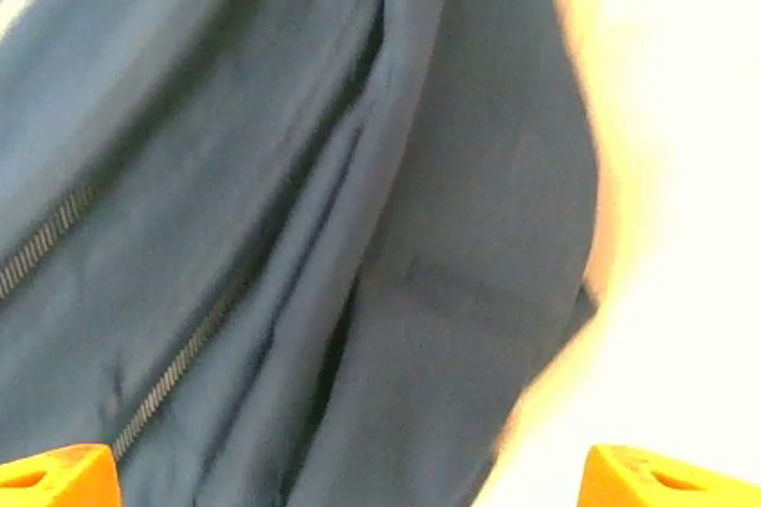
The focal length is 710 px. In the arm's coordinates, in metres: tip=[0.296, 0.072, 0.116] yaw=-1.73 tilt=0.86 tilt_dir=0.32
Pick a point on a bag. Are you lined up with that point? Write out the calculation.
Bag: pixel (233, 201)
Spot straight below the gripper: (541, 449)
Gap right in the picture: about -0.048 m
Gap up in the picture: about 0.055 m
Picture right, in the arm's axes = (cos(yaw), sin(yaw)) = (cos(-1.73), sin(-1.73)) = (-0.159, -0.987)
Picture up, in the arm's axes = (-sin(yaw), cos(yaw)) = (0.987, -0.159)
Move = gap right * picture right + gap up * picture up = -0.048 * (-0.159, -0.987) + 0.055 * (0.987, -0.159) = (0.062, 0.039) m
Goal = tip + move = (0.296, 0.072) + (0.062, 0.039) = (0.358, 0.111) m
Length of the move = sqrt(0.062^2 + 0.039^2) = 0.073 m
Lined up (within 0.02 m)? 0.073 >= 0.02, so no
